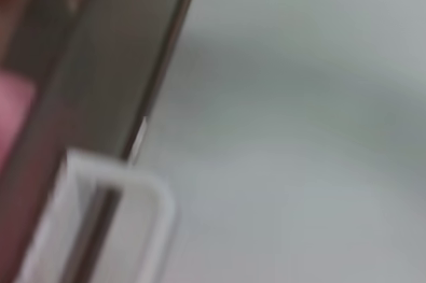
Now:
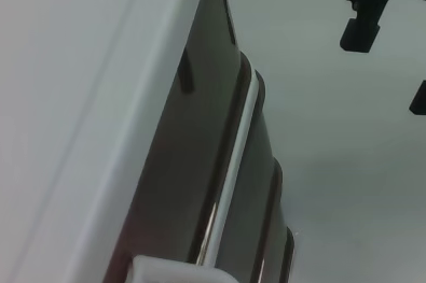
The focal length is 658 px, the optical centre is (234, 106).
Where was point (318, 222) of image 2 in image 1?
[168, 85]
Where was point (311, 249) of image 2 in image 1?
[157, 109]
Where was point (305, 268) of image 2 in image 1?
[149, 125]
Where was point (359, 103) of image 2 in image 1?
out of view
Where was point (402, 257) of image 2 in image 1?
[239, 121]
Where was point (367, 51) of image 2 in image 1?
out of view
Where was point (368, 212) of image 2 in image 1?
[215, 79]
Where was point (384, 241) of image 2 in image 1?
[225, 106]
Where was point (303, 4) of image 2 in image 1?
out of view
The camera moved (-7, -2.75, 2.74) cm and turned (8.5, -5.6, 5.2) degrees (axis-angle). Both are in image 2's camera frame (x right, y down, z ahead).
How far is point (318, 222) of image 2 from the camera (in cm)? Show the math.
Match in image 1: (168, 85)
Lens distortion: small
Corrected for the turn = (168, 85) rotated by (-8.5, 5.6, -5.2) degrees = (235, 186)
Disparity in x = 235 − 318 = -83 px
Pixels from centre = 235 − 234 = 1 px
Depth = (focal length × move right − pixels from centre × move ahead) / disparity = (658 × (-7) − 1 × 2.74) / (-83) = (-4606 − 2.74) / (-83) = -4608.74 / (-83) = 55.5 cm
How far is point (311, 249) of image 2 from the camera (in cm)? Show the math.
Match in image 1: (157, 109)
Lens distortion: small
Corrected for the turn = (157, 109) rotated by (-8.5, 5.6, -5.2) degrees = (226, 211)
Disparity in x = 226 − 311 = -85 px
Pixels from centre = 226 − 234 = -8 px
Depth = (focal length × move right − pixels from centre × move ahead) / disparity = (658 × (-7) − (-8) × 2.74) / (-85) = (-4606 − (-21.92)) / (-85) = -4584.08 / (-85) = 53.9 cm
